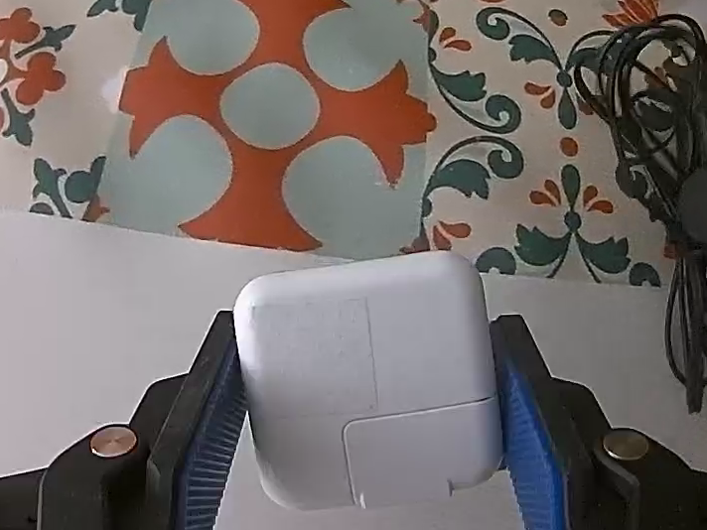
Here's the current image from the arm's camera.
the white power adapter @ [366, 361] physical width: 0.04m
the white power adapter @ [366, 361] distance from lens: 0.10m
